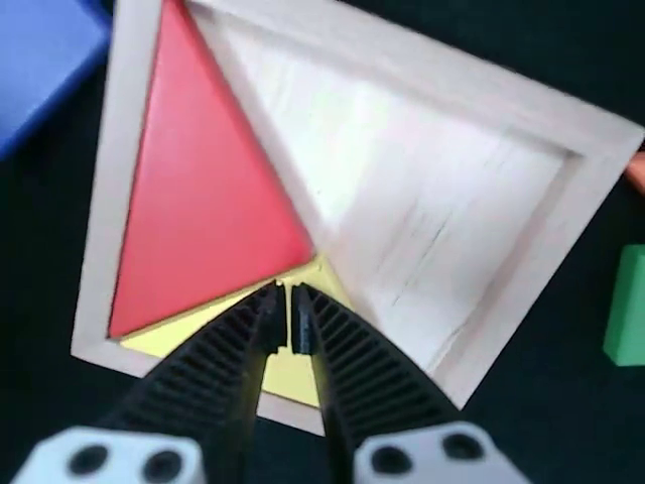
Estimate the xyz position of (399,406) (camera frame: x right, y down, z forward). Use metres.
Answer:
(0.013, 0.032, 0.088)

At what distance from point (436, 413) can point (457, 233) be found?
0.06 metres

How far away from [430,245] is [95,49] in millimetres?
103

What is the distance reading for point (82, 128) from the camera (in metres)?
0.12

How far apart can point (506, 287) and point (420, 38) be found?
0.07 metres

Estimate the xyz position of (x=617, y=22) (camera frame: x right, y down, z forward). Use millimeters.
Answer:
(69, -53, 110)

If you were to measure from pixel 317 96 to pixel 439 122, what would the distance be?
1.29 inches

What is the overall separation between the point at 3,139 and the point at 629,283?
0.18 meters

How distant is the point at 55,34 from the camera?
11.1 cm

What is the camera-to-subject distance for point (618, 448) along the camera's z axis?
164 mm

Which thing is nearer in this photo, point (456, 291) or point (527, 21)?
point (527, 21)

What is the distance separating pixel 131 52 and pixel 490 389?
0.481ft

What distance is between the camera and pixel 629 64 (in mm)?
114

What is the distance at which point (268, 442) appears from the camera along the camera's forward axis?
0.552ft

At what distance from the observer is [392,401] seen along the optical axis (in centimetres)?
8.9

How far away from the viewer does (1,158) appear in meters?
0.12

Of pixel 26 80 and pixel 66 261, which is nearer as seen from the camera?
pixel 26 80

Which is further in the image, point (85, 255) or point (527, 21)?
point (85, 255)

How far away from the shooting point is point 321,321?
0.12m

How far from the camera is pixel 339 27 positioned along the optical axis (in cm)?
10.6

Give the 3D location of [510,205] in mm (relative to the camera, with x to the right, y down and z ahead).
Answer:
(49, -10, 126)
